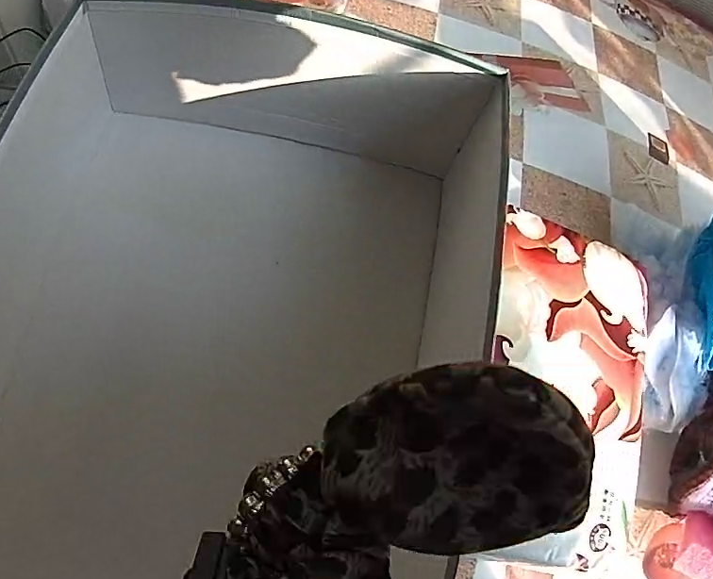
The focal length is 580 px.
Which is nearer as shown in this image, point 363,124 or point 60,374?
point 60,374

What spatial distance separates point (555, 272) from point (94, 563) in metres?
0.25

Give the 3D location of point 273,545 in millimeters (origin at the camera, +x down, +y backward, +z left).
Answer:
(45, -94, 14)

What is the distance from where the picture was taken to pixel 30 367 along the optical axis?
0.829 feet

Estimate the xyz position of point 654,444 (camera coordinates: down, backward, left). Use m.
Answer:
(0.082, -0.303, -0.179)

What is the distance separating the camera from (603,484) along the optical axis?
0.716 ft

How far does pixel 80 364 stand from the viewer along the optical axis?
0.26m

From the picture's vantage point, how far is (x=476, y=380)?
0.261ft

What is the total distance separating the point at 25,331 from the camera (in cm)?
25.9

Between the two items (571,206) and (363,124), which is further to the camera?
(571,206)

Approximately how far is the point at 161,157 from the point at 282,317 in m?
0.12

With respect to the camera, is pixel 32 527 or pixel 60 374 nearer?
pixel 32 527

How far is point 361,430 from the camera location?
0.09 m

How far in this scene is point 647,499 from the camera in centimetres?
29.0

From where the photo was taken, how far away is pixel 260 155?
320mm

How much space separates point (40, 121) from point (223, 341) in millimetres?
139

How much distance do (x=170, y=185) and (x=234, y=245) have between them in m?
0.05

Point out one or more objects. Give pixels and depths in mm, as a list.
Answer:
- open white box (0, 366): 239 mm
